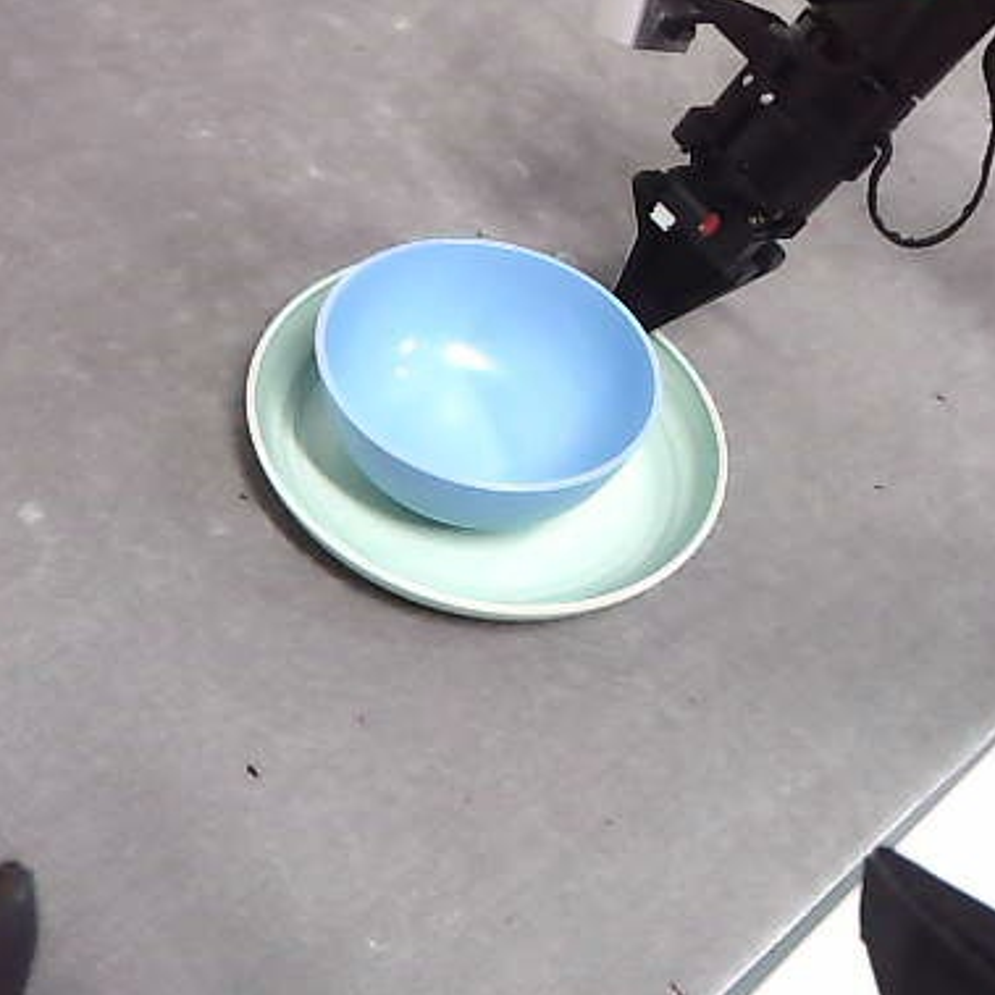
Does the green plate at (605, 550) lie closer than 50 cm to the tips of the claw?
Yes.
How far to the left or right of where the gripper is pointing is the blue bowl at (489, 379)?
That's 0.6 in to the right.
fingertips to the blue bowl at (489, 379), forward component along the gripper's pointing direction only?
The blue bowl at (489, 379) is 16.4 in ahead.
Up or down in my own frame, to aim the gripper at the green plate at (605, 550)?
You'd move down.
